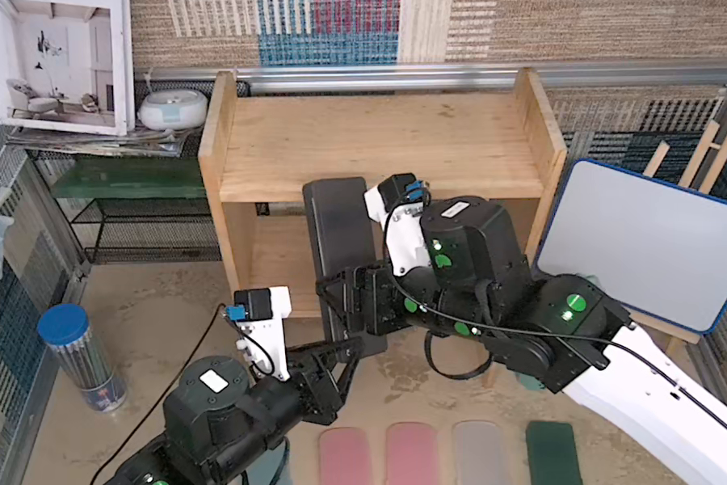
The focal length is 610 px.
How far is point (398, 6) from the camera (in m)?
0.893
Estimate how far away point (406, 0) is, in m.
0.884
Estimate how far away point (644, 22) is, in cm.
92.1
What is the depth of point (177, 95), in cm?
94.4
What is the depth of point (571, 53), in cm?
96.0
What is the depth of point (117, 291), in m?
1.193
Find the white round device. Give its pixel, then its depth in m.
(170, 109), 0.876 m
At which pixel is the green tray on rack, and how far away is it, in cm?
(87, 177), 101.0 cm
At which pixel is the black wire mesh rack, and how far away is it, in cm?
(108, 229), 119.5 cm
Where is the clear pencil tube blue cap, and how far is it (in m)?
(65, 328), 0.866 m
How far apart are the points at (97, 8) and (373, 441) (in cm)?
72.4
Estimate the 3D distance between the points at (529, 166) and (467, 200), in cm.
26.6
